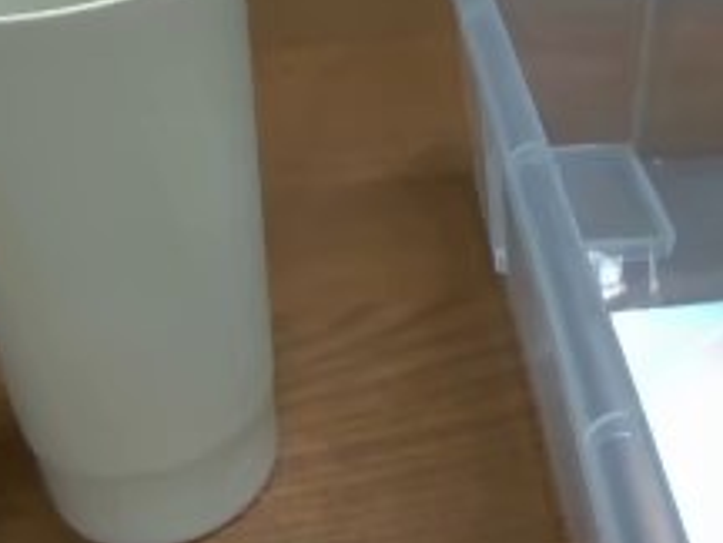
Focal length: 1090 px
(1) Out of the surface at 691,286 and the surface at 714,155, which one is the farther away?
Solution: the surface at 714,155
